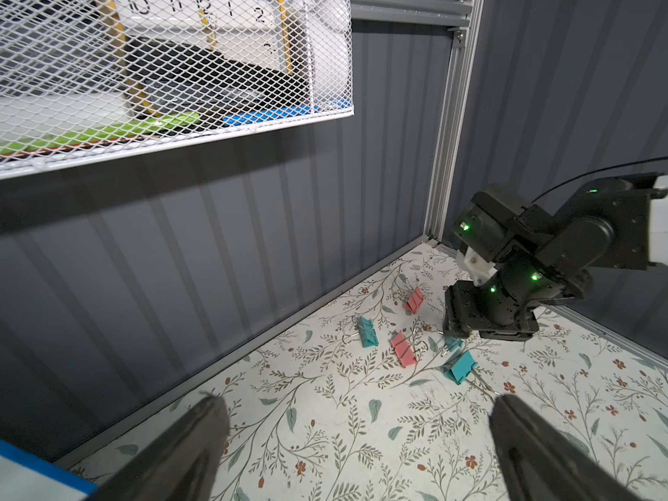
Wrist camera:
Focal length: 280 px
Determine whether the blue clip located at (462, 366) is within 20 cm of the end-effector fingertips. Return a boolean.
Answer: False
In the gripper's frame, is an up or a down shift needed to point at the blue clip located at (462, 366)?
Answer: Down
